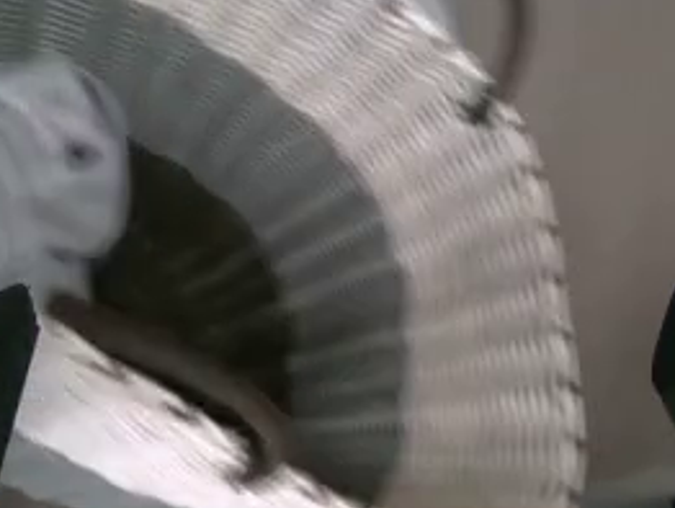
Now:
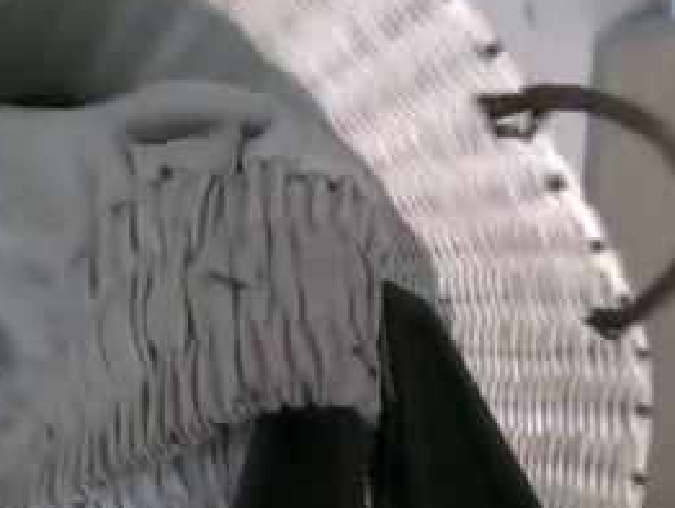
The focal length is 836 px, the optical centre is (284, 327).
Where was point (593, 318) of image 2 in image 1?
[465, 114]
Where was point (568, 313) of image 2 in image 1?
[444, 120]
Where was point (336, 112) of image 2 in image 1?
[204, 28]
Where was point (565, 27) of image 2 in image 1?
out of view
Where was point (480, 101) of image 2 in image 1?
out of view
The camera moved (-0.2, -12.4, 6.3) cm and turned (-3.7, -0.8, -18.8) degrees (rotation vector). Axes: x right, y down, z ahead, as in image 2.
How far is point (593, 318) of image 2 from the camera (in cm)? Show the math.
In image 1: (465, 114)
Lens distortion: small
With the camera's turn undone = (465, 114) rotated by (3.7, 0.8, 18.8) degrees = (549, 129)
Parallax in y = 129 − 318 = -189 px
Pixels from centre = 129 − 327 = -198 px
Depth = (focal length × move down − pixels from centre × move ahead) ÷ parallax = (836 × (-12.4) − (-198) × 6.3) ÷ (-189) = (-10366.4 − (-1247.4)) ÷ (-189) = -9119 ÷ (-189) = 48.2 cm
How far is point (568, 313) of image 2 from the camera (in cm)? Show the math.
In image 1: (444, 120)
Lens distortion: small
With the camera's turn undone = (444, 120) rotated by (3.7, 0.8, 18.8) degrees = (527, 128)
Parallax in y = 128 − 313 = -185 px
Pixels from centre = 128 − 327 = -199 px
Depth = (focal length × move down − pixels from centre × move ahead) ÷ parallax = (836 × (-12.4) − (-199) × 6.3) ÷ (-185) = (-10366.4 − (-1253.7)) ÷ (-185) = -9112.7 ÷ (-185) = 49.3 cm
